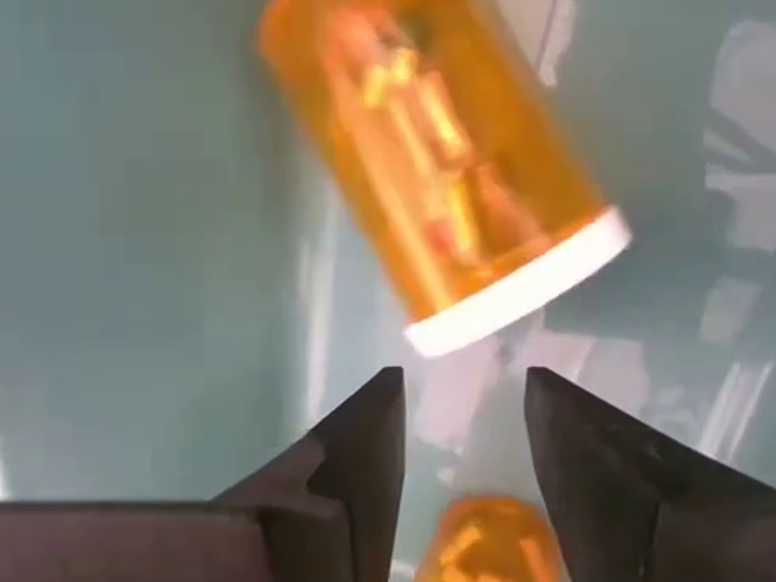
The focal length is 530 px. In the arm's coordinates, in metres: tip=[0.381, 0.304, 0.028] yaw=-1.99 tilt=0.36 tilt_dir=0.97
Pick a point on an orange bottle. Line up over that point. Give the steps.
Orange bottle: at (492, 227)
Where the gripper would land: (496, 347)
Offset right in the image ~ 0.005 m
Offset up in the image ~ 0.035 m
Image right, in the arm's axes = (cos(yaw), sin(yaw)) = (cos(-1.99), sin(-1.99)) = (-0.407, -0.913)
Image up, in the arm's axes = (-sin(yaw), cos(yaw)) = (0.913, -0.407)
Move = offset right * image right + offset up * image up = 0.005 * (-0.407, -0.913) + 0.035 * (0.913, -0.407) = (0.030, -0.019) m
Target = tip + move = (0.381, 0.304) + (0.030, -0.019) = (0.411, 0.285) m
Length of the move = sqrt(0.030**2 + (-0.019)**2) = 0.036 m
Lined up before moving (within 0.02 m)? 0.036 >= 0.02, so no
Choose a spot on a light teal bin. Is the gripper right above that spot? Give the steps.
Light teal bin: at (748, 150)
Where the gripper would land: (496, 347)
Offset right in the image ~ 0.048 m
Offset up in the image ~ 0.049 m
Image right, in the arm's axes = (cos(yaw), sin(yaw)) = (cos(-1.99), sin(-1.99)) = (-0.407, -0.913)
Image up, in the arm's axes = (-sin(yaw), cos(yaw)) = (0.913, -0.407)
Move = offset right * image right + offset up * image up = 0.048 * (-0.407, -0.913) + 0.049 * (0.913, -0.407) = (0.025, -0.064) m
Target = tip + move = (0.381, 0.304) + (0.025, -0.064) = (0.406, 0.240) m
Length of the move = sqrt(0.025**2 + (-0.064)**2) = 0.069 m
Lined up (within 0.02 m)? 0.069 >= 0.02, so no
